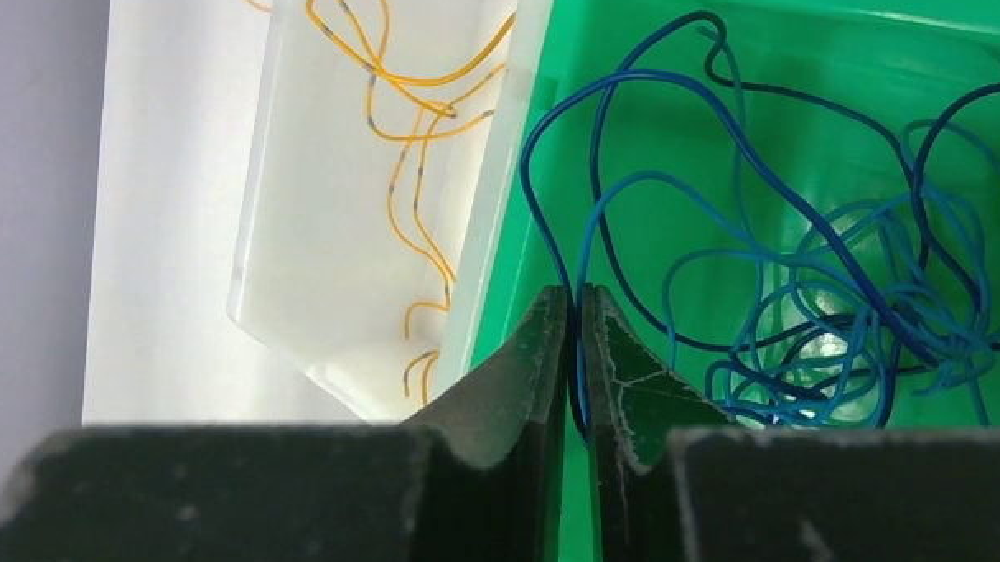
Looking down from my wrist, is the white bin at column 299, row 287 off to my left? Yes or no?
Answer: yes
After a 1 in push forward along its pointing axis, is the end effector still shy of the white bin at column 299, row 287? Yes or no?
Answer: yes
